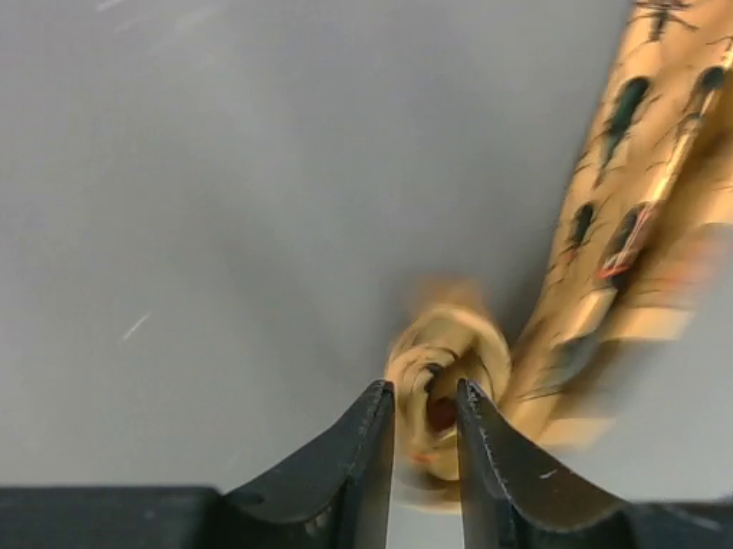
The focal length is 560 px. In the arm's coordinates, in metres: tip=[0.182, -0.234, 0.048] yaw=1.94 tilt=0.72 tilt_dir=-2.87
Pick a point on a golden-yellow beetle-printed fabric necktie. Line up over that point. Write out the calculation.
Golden-yellow beetle-printed fabric necktie: at (723, 69)
Where the gripper would land: (422, 388)
Error right in the image ≈ 0.078 m
Error up in the image ≈ 0.083 m
Image right, in the arm's axes = (cos(yaw), sin(yaw)) = (cos(1.94), sin(1.94)) = (-0.361, 0.933)
Image up, in the arm's axes = (-sin(yaw), cos(yaw)) = (-0.933, -0.361)
Move = error right × image right + error up × image up = 0.078 × (-0.361, 0.933) + 0.083 × (-0.933, -0.361) = (-0.106, 0.043) m
Goal = tip + move = (0.182, -0.234) + (-0.106, 0.043) = (0.076, -0.191) m
Length of the move = √((-0.106)² + 0.043²) = 0.114 m
Lined up before the move (within 0.02 m)? 0.114 ≥ 0.02, so no
